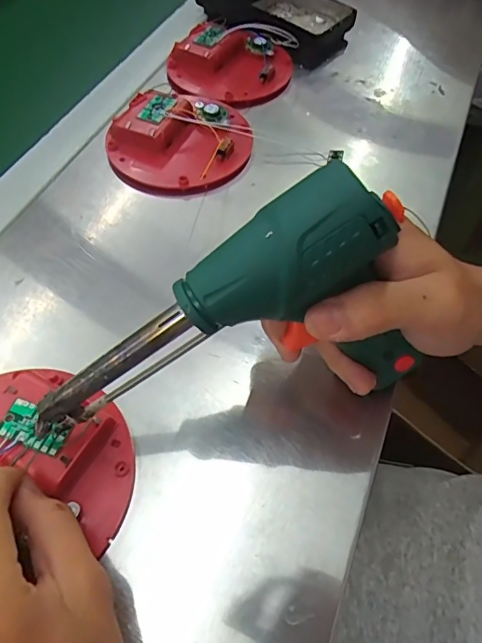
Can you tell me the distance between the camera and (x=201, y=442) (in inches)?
14.07

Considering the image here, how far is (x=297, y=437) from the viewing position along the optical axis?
34.4 cm

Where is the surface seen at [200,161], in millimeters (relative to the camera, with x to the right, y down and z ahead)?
(-34, -135, 397)

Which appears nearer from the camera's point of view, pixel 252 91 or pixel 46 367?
pixel 46 367

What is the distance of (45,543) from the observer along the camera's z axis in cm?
19.4

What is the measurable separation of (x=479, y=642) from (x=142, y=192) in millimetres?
398

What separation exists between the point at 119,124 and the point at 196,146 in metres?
0.068

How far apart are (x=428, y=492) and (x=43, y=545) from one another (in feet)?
0.909

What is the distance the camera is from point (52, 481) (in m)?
0.233

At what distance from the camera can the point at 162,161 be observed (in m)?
0.398

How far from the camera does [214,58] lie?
46.3cm

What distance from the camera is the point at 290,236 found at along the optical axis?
0.586 feet

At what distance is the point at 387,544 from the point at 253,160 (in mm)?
318

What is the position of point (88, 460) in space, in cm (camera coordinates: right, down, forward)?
(-7.9, 7.2, 24.5)

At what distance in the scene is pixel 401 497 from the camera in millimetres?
348

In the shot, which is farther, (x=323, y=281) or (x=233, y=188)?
(x=233, y=188)

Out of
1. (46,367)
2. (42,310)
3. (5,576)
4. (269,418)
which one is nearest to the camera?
(5,576)

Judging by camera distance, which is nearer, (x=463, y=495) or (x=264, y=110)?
(x=463, y=495)

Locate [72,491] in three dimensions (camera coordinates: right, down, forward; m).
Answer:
(-0.085, 0.085, 0.237)

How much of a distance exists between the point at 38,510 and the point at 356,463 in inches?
8.70

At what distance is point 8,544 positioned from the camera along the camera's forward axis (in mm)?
167

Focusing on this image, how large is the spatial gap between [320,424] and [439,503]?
108mm

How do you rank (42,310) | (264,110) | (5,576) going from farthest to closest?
(264,110) > (42,310) > (5,576)
